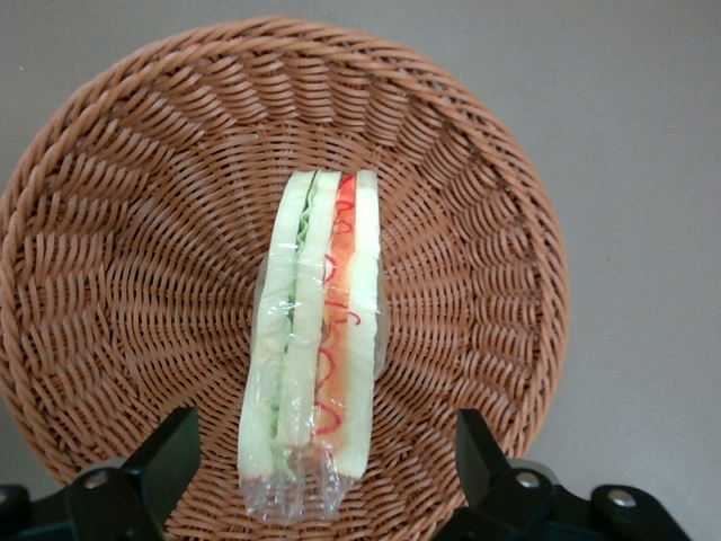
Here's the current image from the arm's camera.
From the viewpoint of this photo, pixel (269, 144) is 25 cm away.
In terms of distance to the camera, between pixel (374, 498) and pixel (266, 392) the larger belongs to pixel (374, 498).
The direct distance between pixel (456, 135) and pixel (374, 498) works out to 21 cm.
